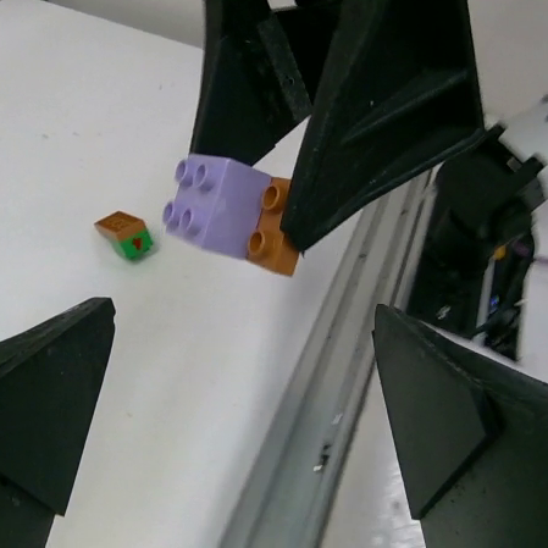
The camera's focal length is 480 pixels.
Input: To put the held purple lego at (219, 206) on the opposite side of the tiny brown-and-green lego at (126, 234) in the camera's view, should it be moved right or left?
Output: left
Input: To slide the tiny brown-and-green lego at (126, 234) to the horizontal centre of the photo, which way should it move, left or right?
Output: right
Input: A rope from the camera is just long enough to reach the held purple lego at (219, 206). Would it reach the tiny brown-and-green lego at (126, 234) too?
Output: no
